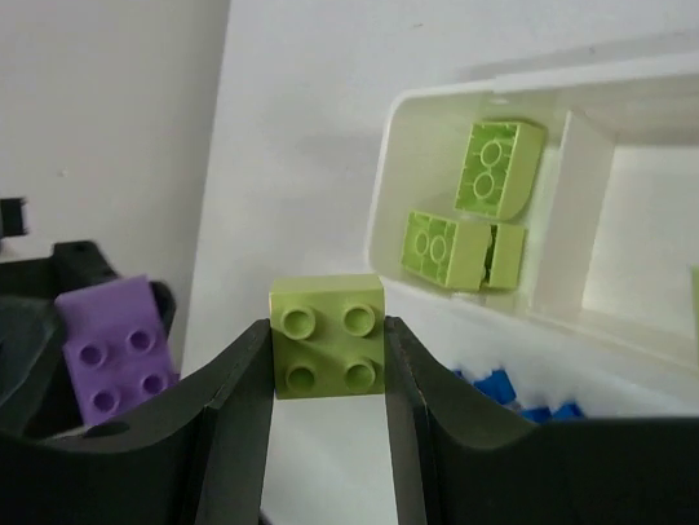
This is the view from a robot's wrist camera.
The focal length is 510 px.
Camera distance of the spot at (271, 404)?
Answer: around 13.2 cm
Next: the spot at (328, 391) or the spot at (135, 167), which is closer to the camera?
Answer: the spot at (328, 391)
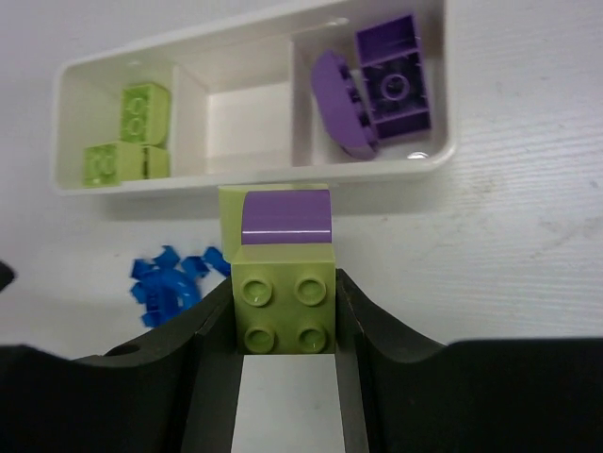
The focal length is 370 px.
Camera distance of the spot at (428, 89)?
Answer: around 19.3 cm
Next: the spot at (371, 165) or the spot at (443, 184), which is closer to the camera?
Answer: the spot at (371, 165)
